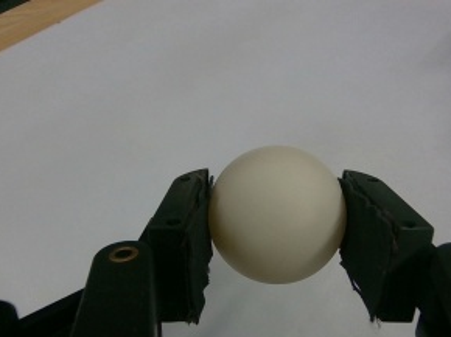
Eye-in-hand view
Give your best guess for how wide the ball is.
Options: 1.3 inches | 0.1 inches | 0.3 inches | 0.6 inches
1.3 inches
